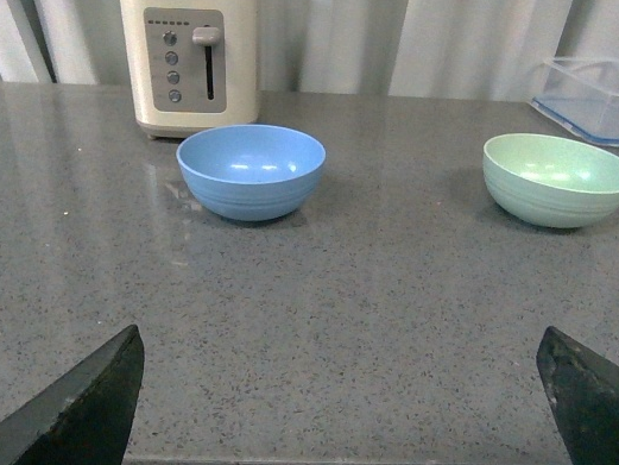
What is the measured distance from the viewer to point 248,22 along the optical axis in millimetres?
522

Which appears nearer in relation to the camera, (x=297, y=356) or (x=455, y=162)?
(x=297, y=356)

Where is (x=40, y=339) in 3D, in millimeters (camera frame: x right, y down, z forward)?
(-170, 68, 291)

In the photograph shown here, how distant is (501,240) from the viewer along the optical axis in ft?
1.402

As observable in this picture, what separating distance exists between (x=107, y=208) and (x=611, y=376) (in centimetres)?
43.7

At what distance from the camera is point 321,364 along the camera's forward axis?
28.8cm

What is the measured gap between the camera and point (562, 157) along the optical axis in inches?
19.75

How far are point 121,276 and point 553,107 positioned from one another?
69.4cm

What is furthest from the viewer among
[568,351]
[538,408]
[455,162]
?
[455,162]

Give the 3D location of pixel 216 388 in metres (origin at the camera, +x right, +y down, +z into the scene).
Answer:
(-0.053, 0.089, 0.267)

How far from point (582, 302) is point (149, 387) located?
1.018 ft

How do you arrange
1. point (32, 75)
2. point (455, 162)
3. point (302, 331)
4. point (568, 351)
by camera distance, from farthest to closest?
point (32, 75), point (455, 162), point (302, 331), point (568, 351)

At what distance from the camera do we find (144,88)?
542mm

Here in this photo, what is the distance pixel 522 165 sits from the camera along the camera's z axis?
0.507 m

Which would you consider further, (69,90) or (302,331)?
(69,90)

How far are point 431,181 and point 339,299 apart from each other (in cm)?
24.2

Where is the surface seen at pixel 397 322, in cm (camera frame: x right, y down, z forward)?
(6.0, 6.2, 32.5)

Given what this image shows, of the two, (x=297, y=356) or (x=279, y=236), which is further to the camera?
(x=279, y=236)

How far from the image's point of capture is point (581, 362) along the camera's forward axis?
0.287 ft

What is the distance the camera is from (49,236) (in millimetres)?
396

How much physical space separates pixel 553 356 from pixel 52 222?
0.426m

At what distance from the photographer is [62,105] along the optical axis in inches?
28.02

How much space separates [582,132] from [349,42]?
37.0 centimetres
